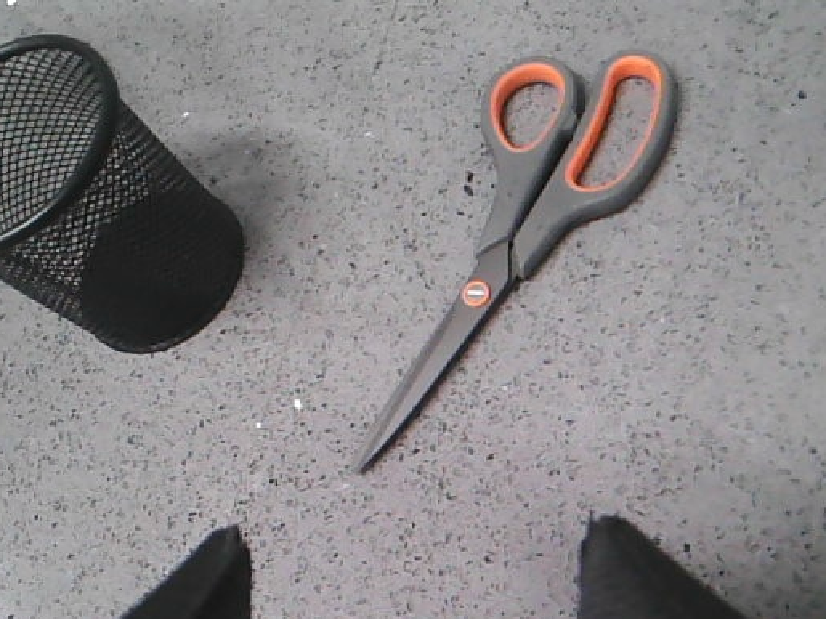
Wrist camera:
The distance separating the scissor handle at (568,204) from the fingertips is 21 cm.
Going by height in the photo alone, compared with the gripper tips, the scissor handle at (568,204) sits higher.
